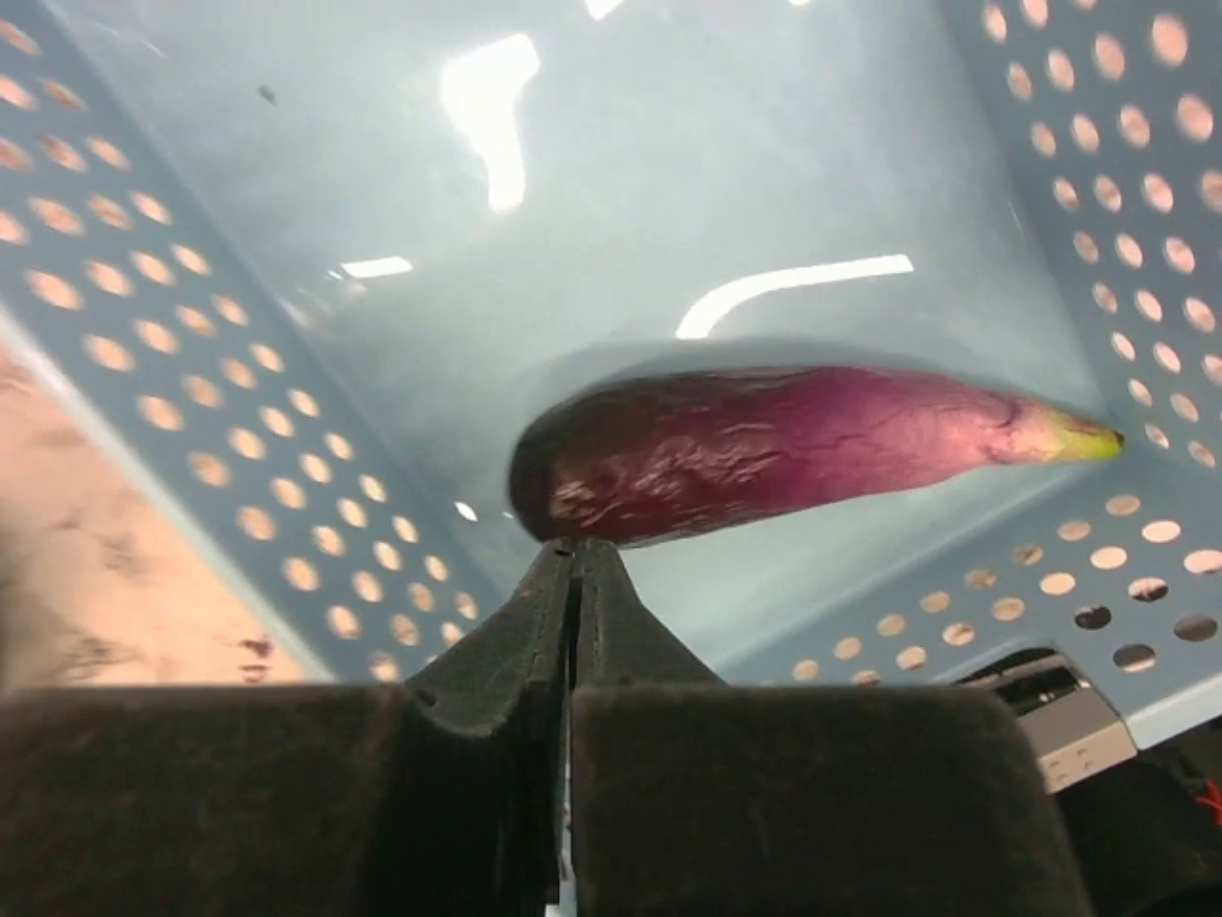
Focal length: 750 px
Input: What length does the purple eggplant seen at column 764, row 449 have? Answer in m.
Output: 0.153 meters.
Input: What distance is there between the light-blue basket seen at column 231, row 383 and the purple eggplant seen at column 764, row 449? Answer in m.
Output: 0.136 meters.
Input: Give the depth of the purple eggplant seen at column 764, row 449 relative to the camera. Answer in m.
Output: 0.204 meters.
